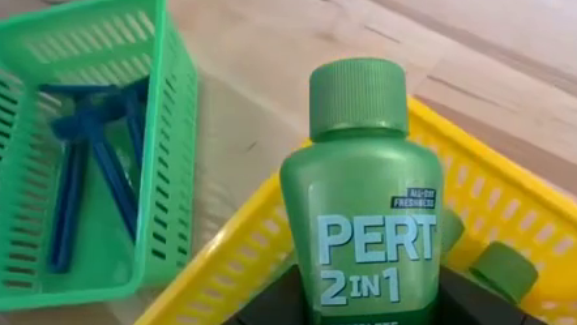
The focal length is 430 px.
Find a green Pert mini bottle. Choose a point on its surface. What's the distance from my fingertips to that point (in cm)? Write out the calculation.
Where the fingertips would meet: pixel (372, 278), depth ≈ 10.9 cm
Green Pert mini bottle: pixel (362, 180), depth ≈ 8.1 cm
Ahead = object depth − fingertip depth = 8.1 − 10.9 = -2.8 cm
Right of the fingertips ≈ -0.5 cm
Down from the fingertips ≈ -2.3 cm
Total distance = √(ahead² + right² + down²) = √((-2.8)² + (-0.5)² + (-2.3)²) = 3.7 cm
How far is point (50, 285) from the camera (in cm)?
23.4
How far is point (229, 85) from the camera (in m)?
0.261
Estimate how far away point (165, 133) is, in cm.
20.4
